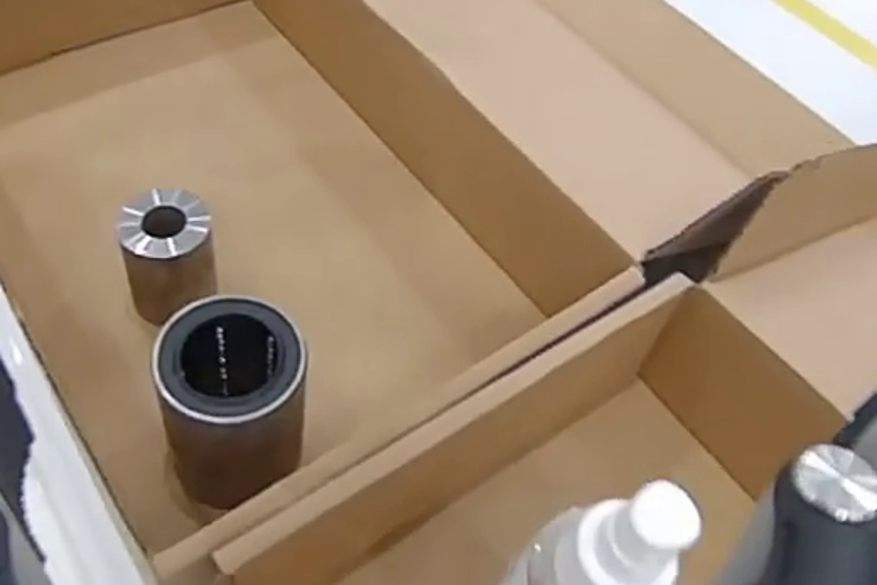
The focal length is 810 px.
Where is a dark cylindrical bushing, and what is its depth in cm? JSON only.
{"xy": [226, 354], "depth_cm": 28.8}
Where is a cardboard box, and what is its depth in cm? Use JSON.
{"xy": [444, 132], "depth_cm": 39.3}
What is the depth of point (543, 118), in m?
0.394
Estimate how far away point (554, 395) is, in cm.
30.7
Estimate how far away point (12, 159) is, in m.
0.400
